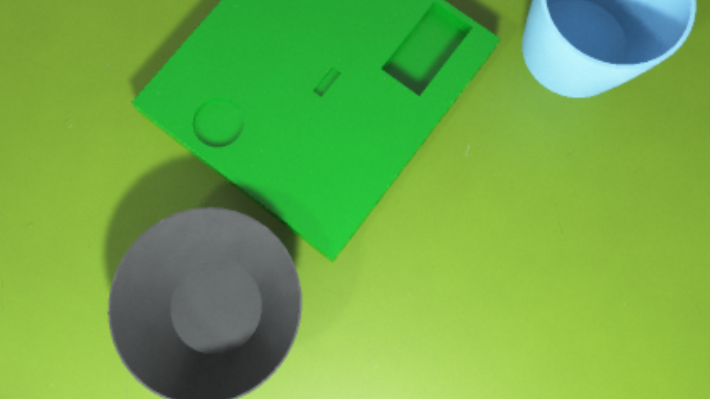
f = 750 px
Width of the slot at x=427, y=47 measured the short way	0.04 meters
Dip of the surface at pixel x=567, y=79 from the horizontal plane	83°
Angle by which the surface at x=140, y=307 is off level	60°
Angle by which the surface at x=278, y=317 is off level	60°
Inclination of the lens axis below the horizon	80°
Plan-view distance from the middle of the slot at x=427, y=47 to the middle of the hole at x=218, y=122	0.16 meters
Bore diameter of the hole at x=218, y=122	0.04 meters
